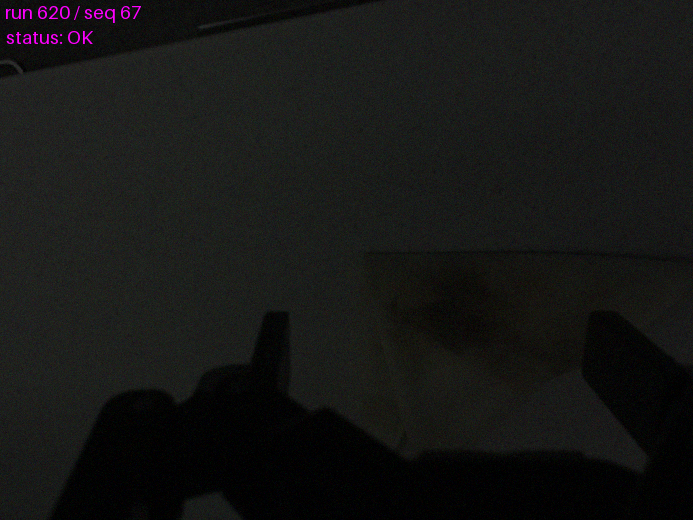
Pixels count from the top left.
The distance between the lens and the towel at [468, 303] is 0.35 meters.
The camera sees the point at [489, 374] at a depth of 0.38 meters.
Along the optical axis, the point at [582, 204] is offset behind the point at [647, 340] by 0.20 meters.
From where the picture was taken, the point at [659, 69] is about 0.30 meters away.
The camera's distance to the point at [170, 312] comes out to 0.41 meters.
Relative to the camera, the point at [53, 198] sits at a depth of 0.38 meters.
